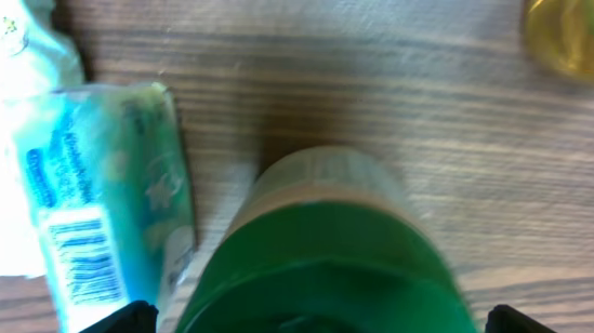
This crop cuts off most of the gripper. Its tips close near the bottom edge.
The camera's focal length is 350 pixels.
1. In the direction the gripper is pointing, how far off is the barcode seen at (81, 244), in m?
0.005
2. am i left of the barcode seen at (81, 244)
no
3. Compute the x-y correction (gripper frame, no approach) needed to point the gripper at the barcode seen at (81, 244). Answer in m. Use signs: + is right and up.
-0.065, 0.021
